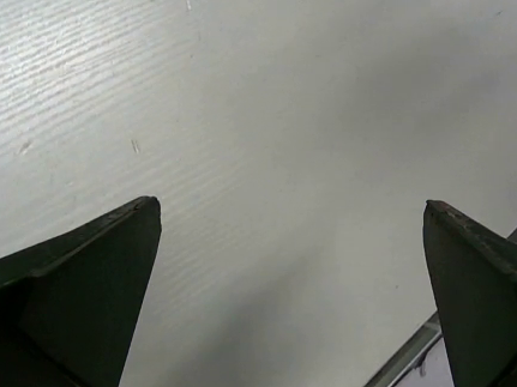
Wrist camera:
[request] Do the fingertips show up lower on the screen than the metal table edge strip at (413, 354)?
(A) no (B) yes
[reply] A
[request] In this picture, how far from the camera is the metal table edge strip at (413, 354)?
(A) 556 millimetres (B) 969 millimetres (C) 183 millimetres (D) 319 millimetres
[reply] D
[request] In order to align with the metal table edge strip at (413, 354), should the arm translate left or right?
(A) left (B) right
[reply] B
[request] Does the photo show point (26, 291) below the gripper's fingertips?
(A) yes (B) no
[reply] A
